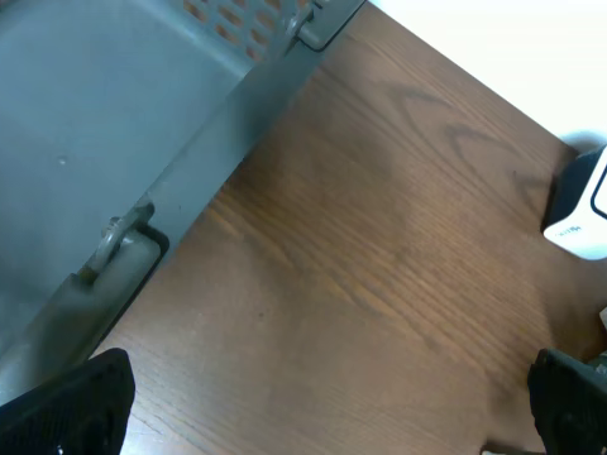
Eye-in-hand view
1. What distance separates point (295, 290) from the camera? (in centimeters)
40.9 centimeters, roughly.
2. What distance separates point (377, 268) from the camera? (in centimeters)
43.8 centimeters, roughly.
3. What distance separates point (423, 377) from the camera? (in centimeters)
42.4 centimeters, roughly.
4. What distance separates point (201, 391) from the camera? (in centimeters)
36.6 centimeters, roughly.
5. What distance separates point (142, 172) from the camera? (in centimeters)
39.4 centimeters, roughly.
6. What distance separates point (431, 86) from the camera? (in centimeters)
51.8 centimeters, roughly.
